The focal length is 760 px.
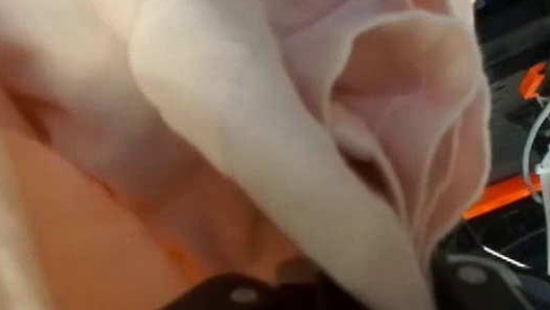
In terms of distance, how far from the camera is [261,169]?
0.128 m

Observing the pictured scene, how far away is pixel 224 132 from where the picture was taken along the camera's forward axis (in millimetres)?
130

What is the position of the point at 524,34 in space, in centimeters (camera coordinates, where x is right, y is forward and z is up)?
(14.6, 45.6, 7.1)

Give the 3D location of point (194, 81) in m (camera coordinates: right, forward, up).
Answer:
(-0.014, 0.131, 0.013)

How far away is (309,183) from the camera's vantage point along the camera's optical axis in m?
0.126

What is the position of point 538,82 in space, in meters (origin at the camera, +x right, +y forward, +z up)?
(0.166, 0.493, 0.046)

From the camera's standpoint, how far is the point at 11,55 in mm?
155

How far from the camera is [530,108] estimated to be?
1.765ft

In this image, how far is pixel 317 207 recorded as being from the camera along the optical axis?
125mm

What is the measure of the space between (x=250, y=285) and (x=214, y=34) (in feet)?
0.141

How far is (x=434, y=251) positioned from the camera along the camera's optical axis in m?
0.141

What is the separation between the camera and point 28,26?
15.3 cm

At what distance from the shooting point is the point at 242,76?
0.130 m
